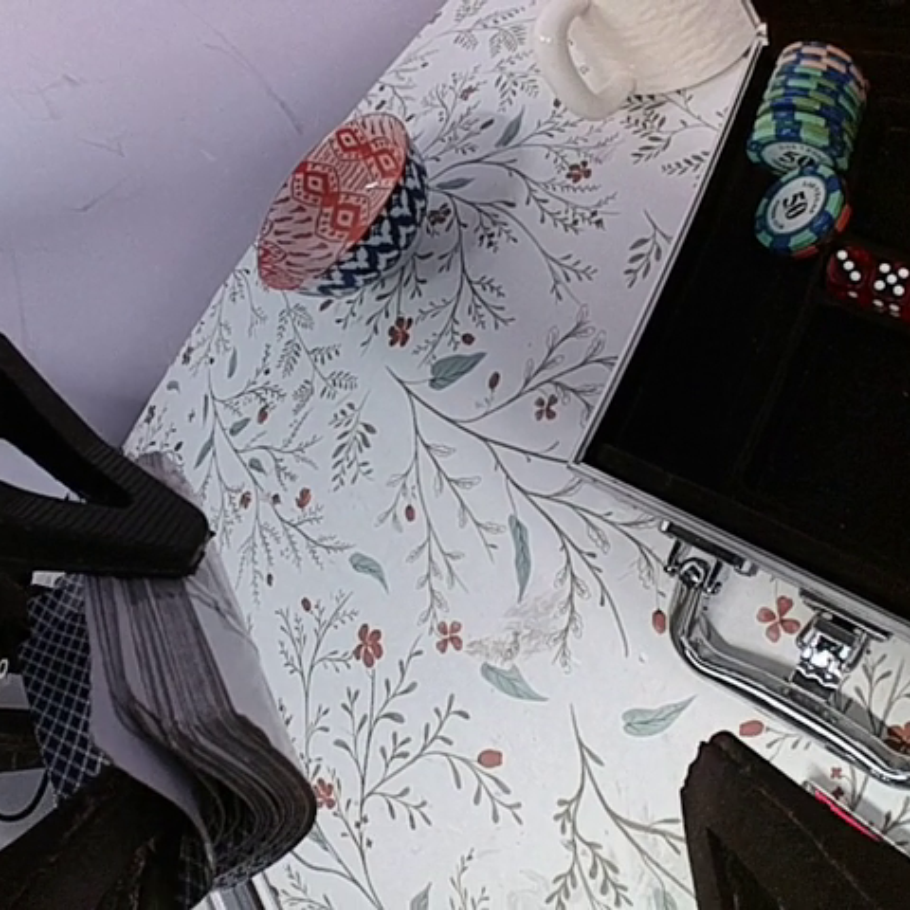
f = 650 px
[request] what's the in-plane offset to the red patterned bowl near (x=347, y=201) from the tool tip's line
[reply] 0.048 m left, then 0.065 m up
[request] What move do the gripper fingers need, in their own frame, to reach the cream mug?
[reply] 0.101 m right, then 0.154 m up, then 0.236 m forward
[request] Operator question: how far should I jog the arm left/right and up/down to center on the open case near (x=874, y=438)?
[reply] 0.142 m right, then 0.018 m up
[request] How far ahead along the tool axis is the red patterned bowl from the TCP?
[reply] 0.354 m
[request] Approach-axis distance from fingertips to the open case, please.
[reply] 0.093 m
